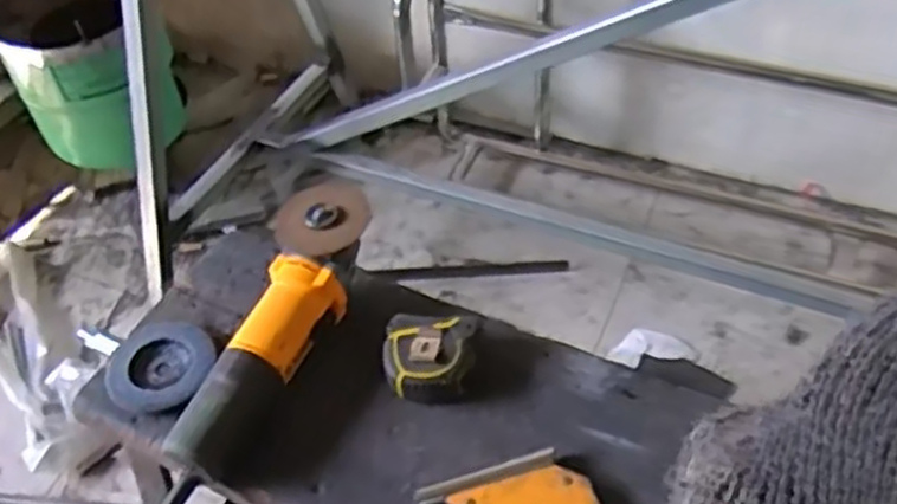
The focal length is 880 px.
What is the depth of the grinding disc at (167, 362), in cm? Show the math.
Endpoints: (107, 366), (212, 365)
Physical span ≈ 9.6 cm
Span in pixels = √((212 − 107)² + (366 − 365)²) = 105 px
Distance = focal length × physical span ÷ span in pixels = 880 × 9.6 ÷ 105 = 80.5 cm
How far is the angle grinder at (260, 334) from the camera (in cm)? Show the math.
Endpoints: (351, 184), (206, 471)
Physical span ≈ 28.1 cm
Span in pixels = √((351 − 206)² + (471 − 184)²) = 322 px
Distance = focal length × physical span ÷ span in pixels = 880 × 28.1 ÷ 322 = 76.8 cm
